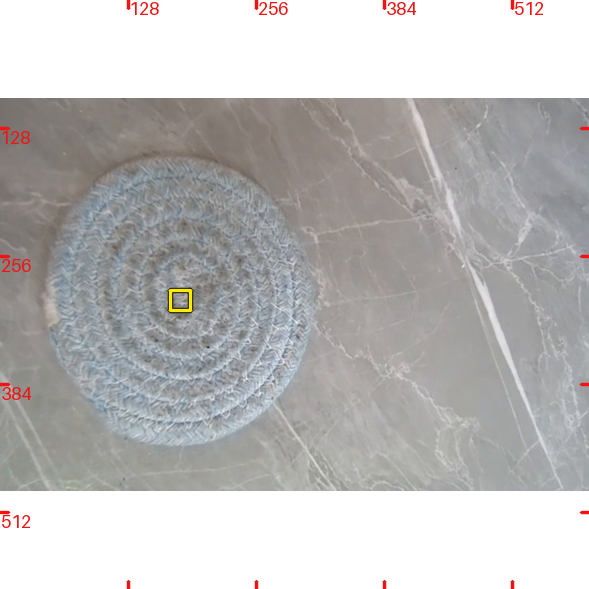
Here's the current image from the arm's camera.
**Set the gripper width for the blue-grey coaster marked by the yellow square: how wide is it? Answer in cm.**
10 centimetres.

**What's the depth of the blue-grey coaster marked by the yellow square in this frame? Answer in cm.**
18 centimetres.

